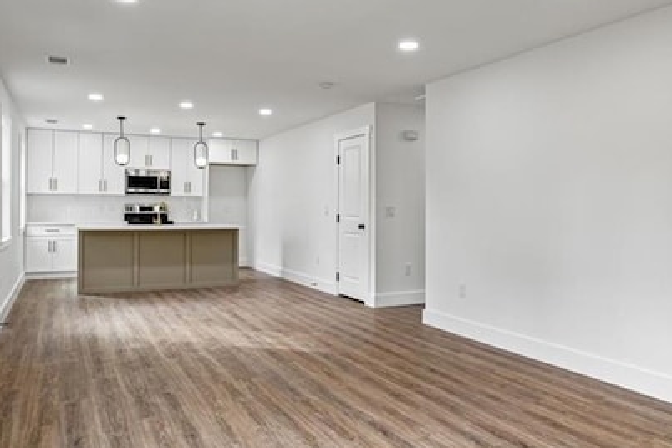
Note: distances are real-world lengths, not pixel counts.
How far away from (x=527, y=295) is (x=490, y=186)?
102 cm

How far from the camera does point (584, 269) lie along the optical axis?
4.14m

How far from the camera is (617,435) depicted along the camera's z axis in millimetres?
3050

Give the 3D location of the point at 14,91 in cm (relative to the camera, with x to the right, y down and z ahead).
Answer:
(-365, -151, 619)

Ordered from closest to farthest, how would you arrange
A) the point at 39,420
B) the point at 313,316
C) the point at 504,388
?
the point at 39,420 → the point at 504,388 → the point at 313,316

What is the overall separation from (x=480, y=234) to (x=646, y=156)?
171cm

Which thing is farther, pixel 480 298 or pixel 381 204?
pixel 381 204

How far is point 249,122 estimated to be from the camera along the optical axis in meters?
8.47

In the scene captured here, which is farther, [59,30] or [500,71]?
[500,71]

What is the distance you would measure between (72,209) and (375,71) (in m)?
6.74

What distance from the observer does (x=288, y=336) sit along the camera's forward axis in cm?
525

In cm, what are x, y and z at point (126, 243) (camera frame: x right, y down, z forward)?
(-297, 26, 781)

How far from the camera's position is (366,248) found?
6893 millimetres

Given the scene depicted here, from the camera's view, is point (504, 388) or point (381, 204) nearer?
point (504, 388)

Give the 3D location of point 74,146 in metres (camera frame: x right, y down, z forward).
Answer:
(-4.43, -1.32, 9.30)

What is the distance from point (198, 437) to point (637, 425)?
2454 mm

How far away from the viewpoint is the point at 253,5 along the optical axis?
11.6 feet

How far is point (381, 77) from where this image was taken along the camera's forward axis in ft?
18.1

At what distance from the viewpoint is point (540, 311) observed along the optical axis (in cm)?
450

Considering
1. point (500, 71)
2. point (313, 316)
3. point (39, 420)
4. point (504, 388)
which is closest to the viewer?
point (39, 420)

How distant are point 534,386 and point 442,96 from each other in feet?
9.84

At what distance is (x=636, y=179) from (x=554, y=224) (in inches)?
30.0

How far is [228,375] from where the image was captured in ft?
13.3
